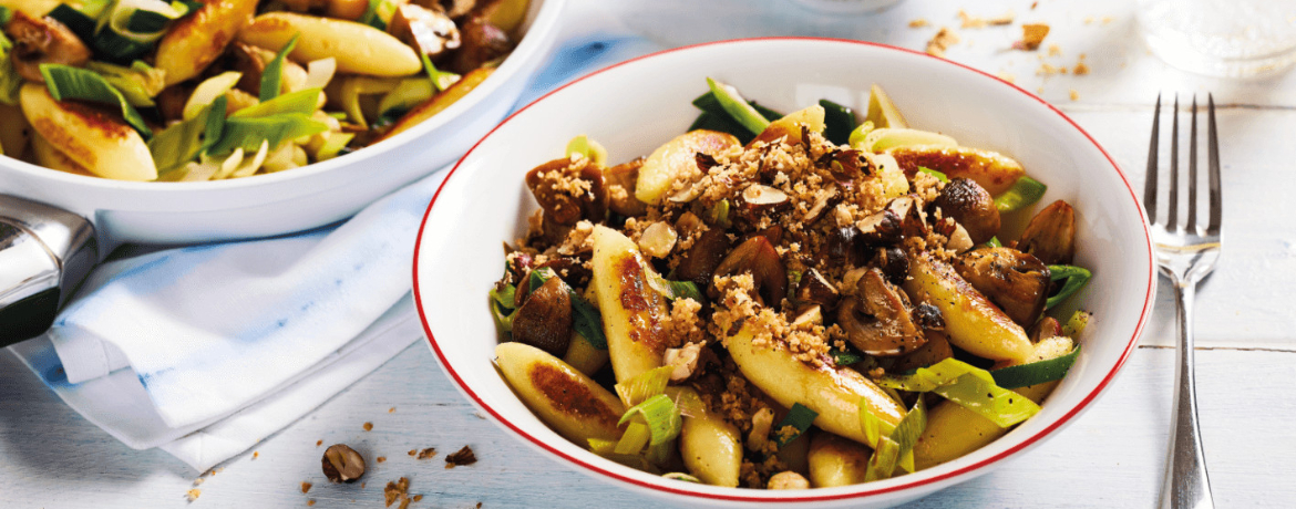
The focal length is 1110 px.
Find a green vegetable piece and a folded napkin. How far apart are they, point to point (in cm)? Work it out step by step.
Green vegetable piece: at (90, 91), depth ≈ 44.0 cm
Folded napkin: at (259, 313), depth ≈ 42.3 cm
Gap across the image ≈ 11.5 cm
Depth gap = 44.0 - 42.3 = 1.7 cm
Total distance = sqrt(gap across the image^2 + depth gap^2) = sqrt(11.5^2 + 1.7^2) = 11.6 cm
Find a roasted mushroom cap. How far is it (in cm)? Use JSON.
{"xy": [1007, 280], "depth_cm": 32.6}
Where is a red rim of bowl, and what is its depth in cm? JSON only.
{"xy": [792, 499], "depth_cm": 27.6}
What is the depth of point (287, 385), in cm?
41.3
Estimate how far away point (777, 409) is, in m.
0.315
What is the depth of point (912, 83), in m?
0.394
